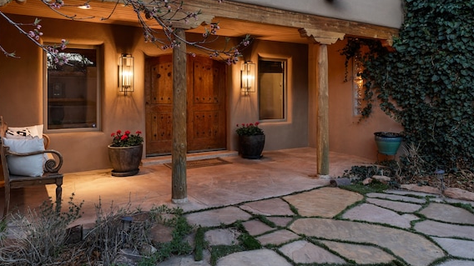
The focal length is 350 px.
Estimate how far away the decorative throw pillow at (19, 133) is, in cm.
455.5
